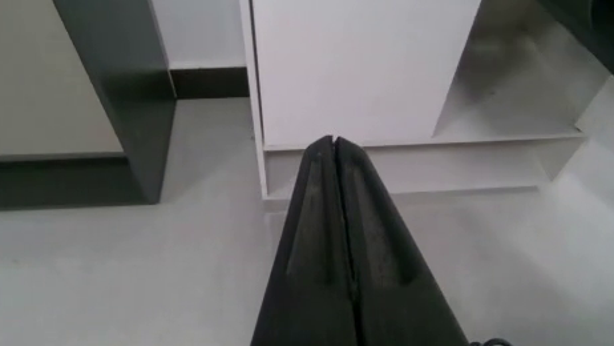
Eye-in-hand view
Give me the range from the camera to pixel (72, 238). [m]
Answer:
0.675
Estimate how far from the lens pixel (158, 257) is. [m]
Answer:
0.661
Report the depth difference of pixel (475, 208) with respect to pixel (233, 325). [m]
Answer:
0.134
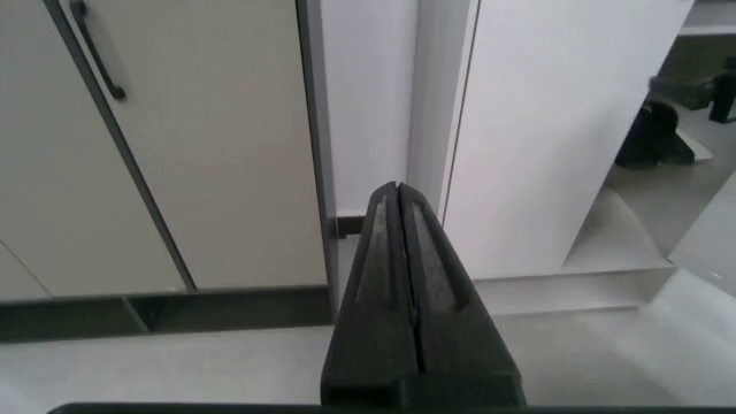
Give me the range from the camera to pixel (276, 91). [m]
Answer:
0.453
Estimate how far from the lens pixel (55, 32) is. [m]
Answer:
0.394
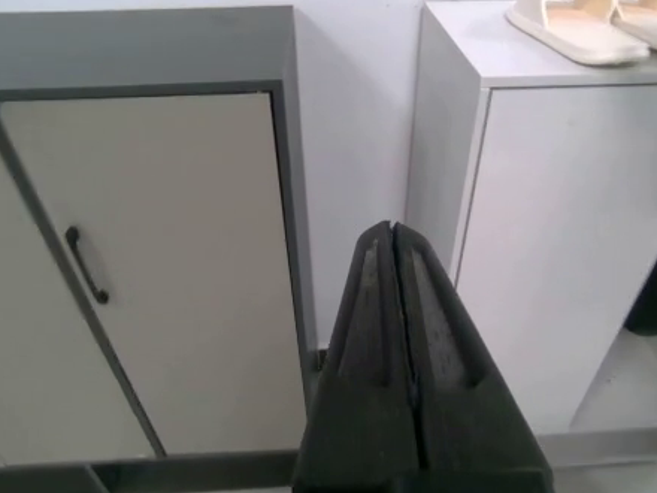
Give me the range from the camera to pixel (272, 393). [m]
Answer:
0.702
Estimate how far from the lens pixel (324, 299) is. [m]
Answer:
0.994
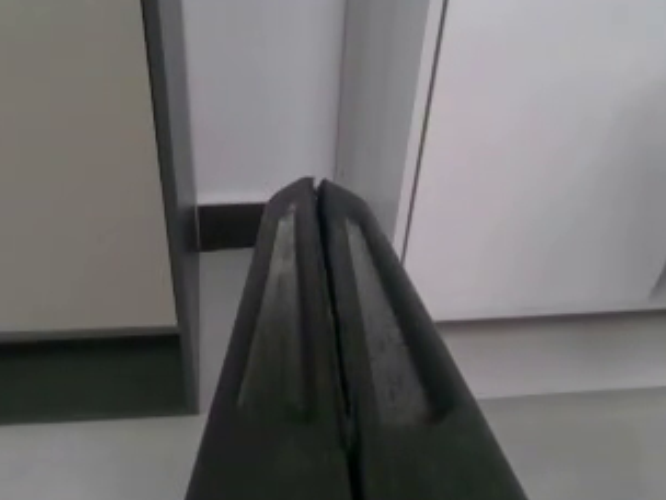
Give me the range from the camera to pixel (544, 169). [m]
Answer:
0.579
Estimate how far from the lens pixel (40, 371) is. [m]
Answer:
0.723
